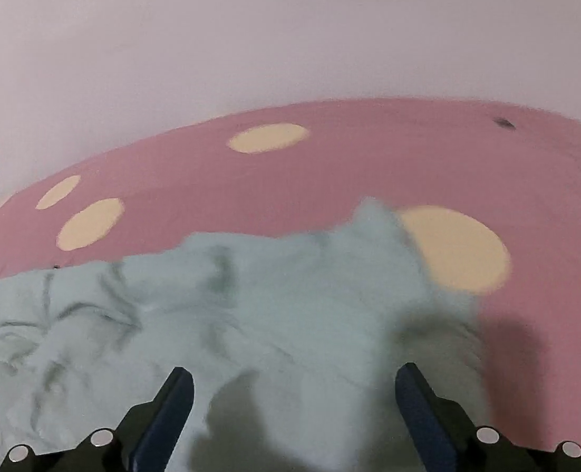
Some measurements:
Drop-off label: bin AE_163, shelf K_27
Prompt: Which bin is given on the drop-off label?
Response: AE_163

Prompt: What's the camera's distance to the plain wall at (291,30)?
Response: It's 49.3 centimeters away.

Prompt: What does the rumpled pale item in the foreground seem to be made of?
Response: Fabric or cloth

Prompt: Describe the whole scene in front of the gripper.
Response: A rumpled, pale grey-green item lies on a pink surface with cream-coloured round spots. A plain, pale background rises behind it, and two dark gripper fingers reach in from the bottom edge.

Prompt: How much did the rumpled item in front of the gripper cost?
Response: Can't tell from the photo

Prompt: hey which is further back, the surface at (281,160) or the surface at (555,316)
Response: The surface at (281,160), by depth.

